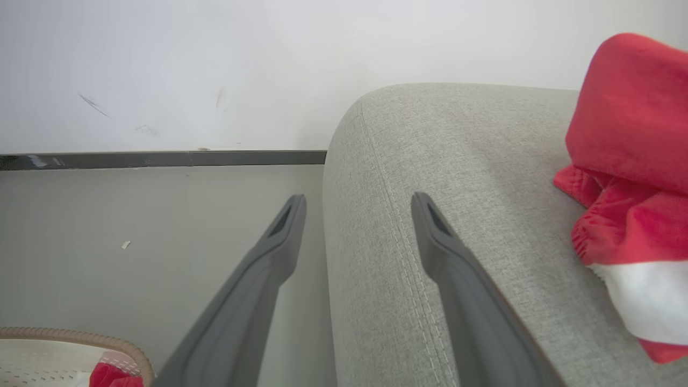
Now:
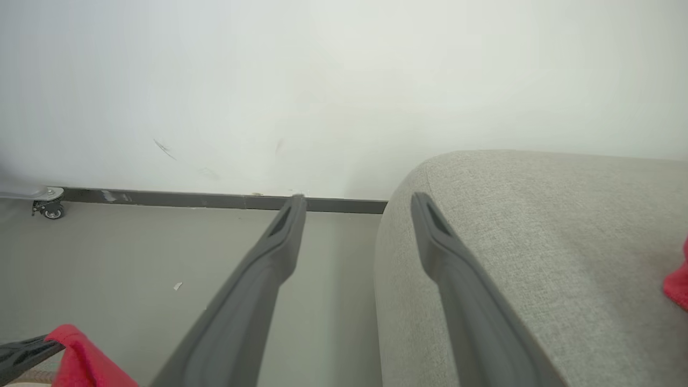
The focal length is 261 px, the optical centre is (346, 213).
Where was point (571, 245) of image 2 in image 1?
[479, 152]
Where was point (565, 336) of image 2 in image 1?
[463, 222]
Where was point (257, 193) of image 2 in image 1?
[203, 148]
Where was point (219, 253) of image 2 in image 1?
[168, 212]
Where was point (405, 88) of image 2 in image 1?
[348, 27]
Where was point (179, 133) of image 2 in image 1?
[105, 83]
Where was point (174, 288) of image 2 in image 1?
[122, 250]
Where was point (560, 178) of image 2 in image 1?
[481, 101]
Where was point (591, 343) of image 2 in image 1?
[484, 225]
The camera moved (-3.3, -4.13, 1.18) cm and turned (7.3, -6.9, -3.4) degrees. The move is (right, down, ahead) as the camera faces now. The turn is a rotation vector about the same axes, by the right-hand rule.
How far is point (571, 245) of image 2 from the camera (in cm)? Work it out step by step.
In image 1: (479, 152)
Lens distortion: small
Without the rotation = (479, 152) rotated by (-7.3, 6.9, 3.4) degrees = (521, 192)
Parallax in y = 192 − 245 = -53 px
Pixels from centre = 192 − 213 = -21 px
Depth = (focal length × move down − pixels from centre × move ahead) ÷ parallax = (261 × (-4.13) − (-21) × 1.18) ÷ (-53) = (-1077.93 − (-24.78)) ÷ (-53) = -1053.15 ÷ (-53) = 19.9 cm
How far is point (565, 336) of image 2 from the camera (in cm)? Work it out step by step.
In image 1: (463, 222)
Lens distortion: too large to triangulate
Depth ≈ 15.2 cm
